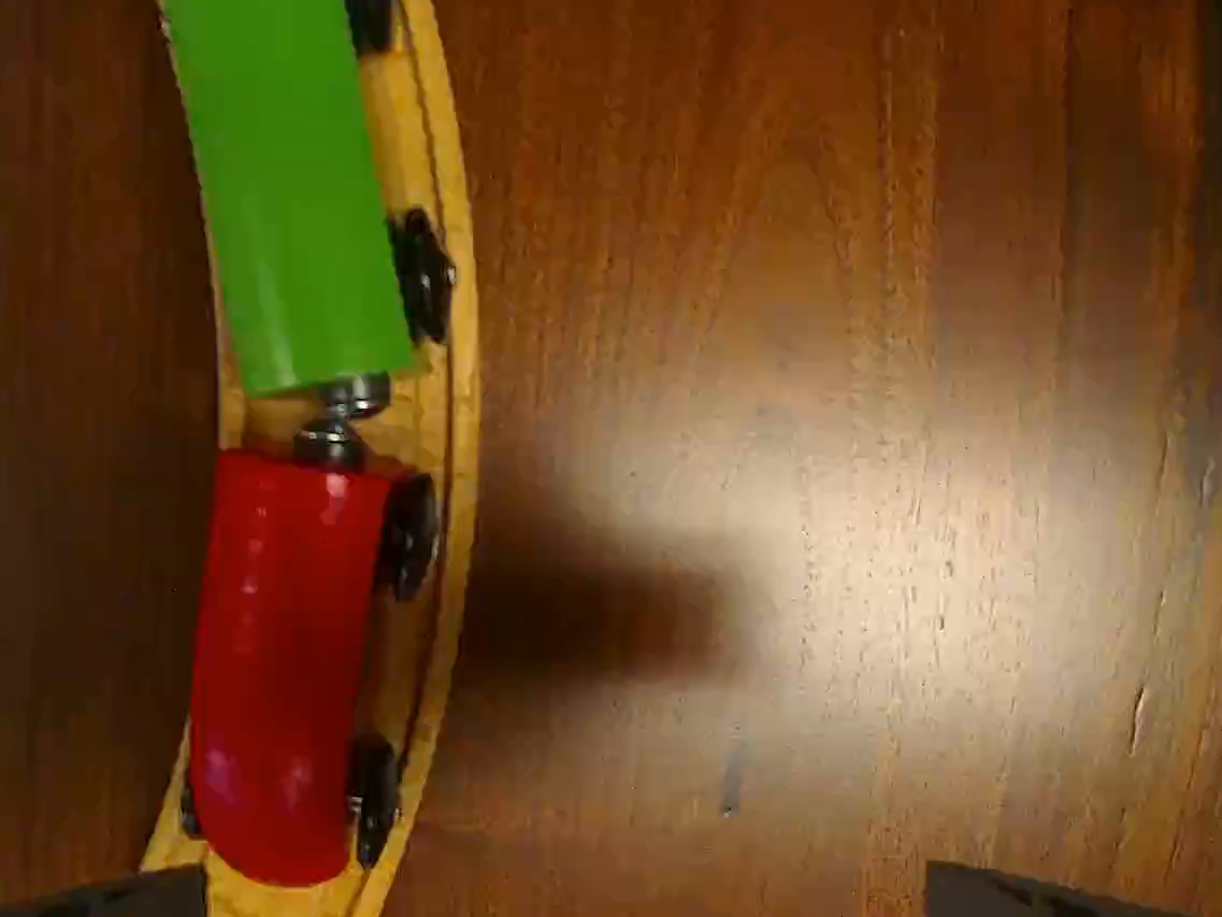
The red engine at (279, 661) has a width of 22 millimetres.
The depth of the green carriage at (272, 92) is 119 millimetres.
